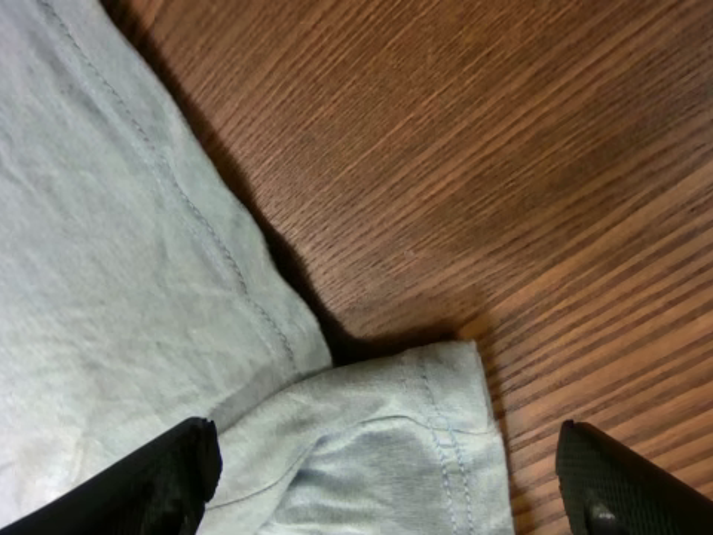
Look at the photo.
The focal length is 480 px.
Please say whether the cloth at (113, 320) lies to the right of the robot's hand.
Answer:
no
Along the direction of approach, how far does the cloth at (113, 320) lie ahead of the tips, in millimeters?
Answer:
Roughly 75 mm ahead of the tips.
